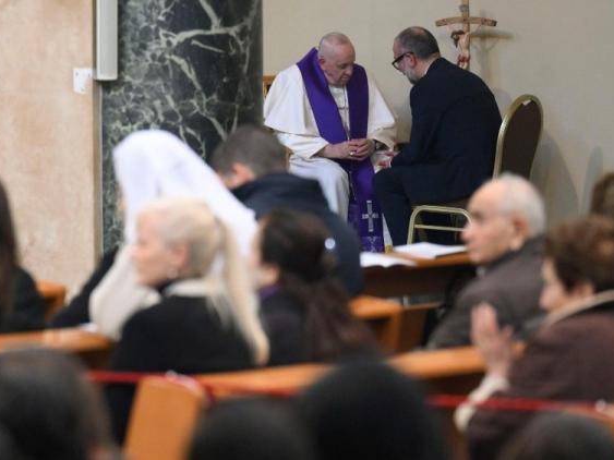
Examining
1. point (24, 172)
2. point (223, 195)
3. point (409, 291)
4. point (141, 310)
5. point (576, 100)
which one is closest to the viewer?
point (141, 310)

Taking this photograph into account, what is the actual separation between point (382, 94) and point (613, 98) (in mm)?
2302

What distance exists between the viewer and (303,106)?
1593 cm

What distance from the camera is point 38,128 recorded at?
1278 centimetres

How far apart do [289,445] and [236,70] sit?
27.8 feet

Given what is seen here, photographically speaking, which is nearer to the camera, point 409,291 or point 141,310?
point 141,310

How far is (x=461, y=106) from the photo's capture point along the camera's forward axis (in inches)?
590

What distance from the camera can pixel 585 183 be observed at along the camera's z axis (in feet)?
50.5

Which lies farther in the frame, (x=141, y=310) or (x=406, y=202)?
(x=406, y=202)

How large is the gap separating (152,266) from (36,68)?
6.27 meters

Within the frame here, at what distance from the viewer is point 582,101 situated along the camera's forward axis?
50.7 ft

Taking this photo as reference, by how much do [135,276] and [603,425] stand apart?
3.27m

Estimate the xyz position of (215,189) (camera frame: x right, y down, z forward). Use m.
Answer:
(-0.33, -0.15, 8.57)

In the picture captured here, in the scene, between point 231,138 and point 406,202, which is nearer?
point 231,138

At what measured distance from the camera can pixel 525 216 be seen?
7.48m

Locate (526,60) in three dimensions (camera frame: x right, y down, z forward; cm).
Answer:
(146, -113, 1589)

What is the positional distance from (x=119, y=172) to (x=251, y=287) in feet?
6.46

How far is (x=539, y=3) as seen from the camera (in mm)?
15689

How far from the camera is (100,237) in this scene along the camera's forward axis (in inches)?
494

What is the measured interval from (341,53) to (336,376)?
1213cm

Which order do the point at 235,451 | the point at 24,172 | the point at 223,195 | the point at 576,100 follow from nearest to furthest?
the point at 235,451, the point at 223,195, the point at 24,172, the point at 576,100

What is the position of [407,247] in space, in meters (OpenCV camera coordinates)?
(0.46, 0.08, 10.82)

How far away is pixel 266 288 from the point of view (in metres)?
7.03
